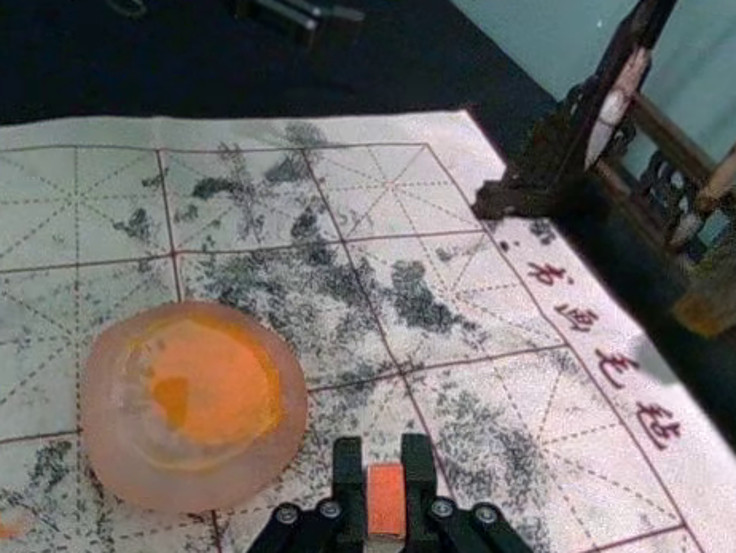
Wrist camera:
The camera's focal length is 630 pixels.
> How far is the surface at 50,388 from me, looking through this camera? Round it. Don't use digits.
twenty-seven centimetres
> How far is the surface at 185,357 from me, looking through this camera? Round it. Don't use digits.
twenty-seven centimetres
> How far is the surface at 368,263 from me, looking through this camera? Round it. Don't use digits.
thirty-seven centimetres
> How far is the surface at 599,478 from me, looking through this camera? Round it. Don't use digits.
twenty-nine centimetres
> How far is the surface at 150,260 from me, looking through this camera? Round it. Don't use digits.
thirty-four centimetres
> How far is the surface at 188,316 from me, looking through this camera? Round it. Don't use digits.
twenty-nine centimetres
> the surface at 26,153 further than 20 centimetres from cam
yes
